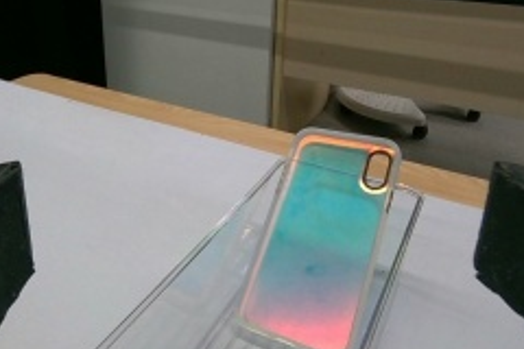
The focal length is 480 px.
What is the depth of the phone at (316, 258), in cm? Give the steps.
Actual span ~ 14.5 cm
Edges: (289, 345), (357, 135)
Span in the image = sqrt((357 - 289)**2 + (345 - 135)**2) = 221 px
Distance = focal length * actual span / span in the image = 480 * 14.5 / 221 = 31.5 cm
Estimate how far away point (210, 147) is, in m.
0.520
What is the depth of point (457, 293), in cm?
32.3
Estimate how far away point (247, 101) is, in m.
1.713
